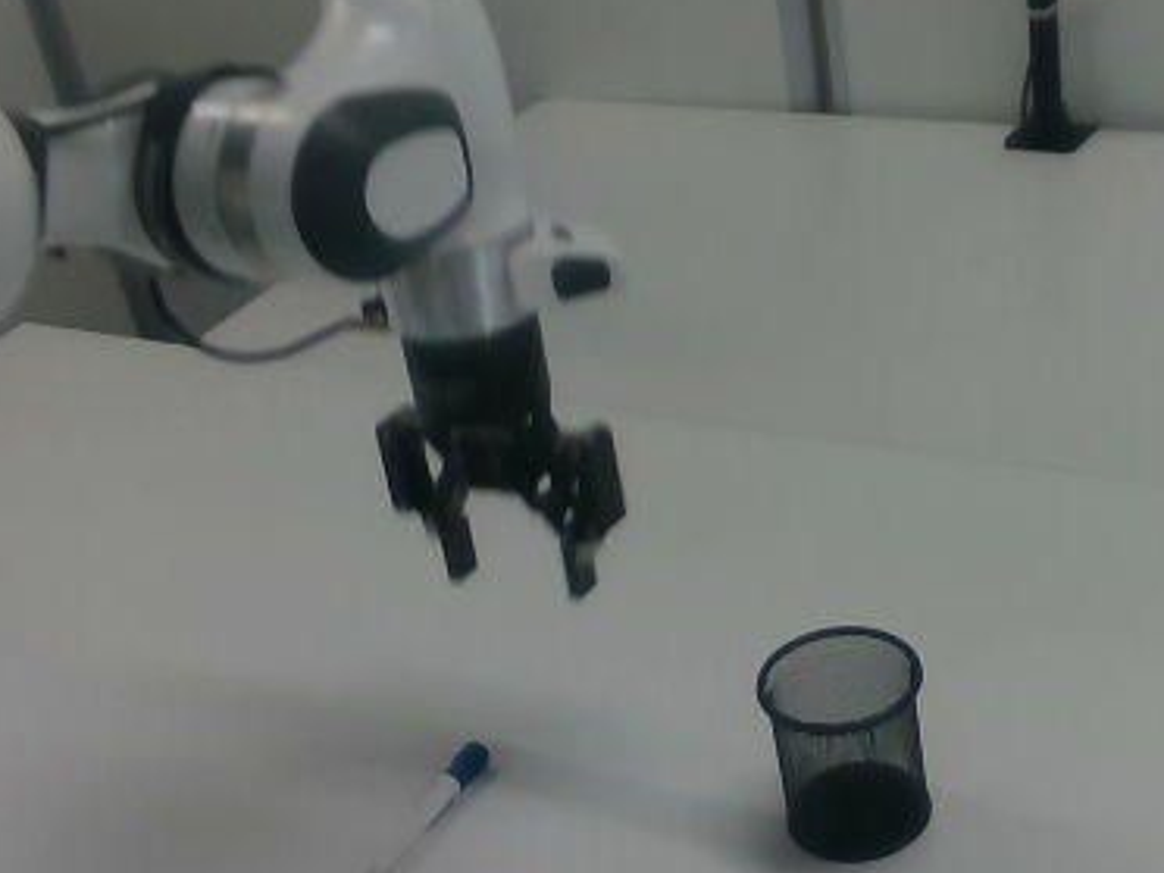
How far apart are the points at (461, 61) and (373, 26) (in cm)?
4.8
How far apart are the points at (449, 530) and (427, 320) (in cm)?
15.9
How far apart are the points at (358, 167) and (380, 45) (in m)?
0.072
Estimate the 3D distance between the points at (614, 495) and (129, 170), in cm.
30.3
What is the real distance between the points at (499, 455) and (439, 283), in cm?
11.0
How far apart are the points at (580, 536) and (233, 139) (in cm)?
29.5
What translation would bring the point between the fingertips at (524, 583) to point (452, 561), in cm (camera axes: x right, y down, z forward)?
-4.2, -1.3, 0.2
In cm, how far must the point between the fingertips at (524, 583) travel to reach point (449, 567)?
4.6
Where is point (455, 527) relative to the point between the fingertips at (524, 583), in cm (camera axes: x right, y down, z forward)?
-4.0, -3.3, -0.1
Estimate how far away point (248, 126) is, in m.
0.862
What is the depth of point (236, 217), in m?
0.871
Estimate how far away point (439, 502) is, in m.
1.079
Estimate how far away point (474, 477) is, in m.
1.059
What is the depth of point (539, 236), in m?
0.985
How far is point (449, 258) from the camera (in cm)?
95.7
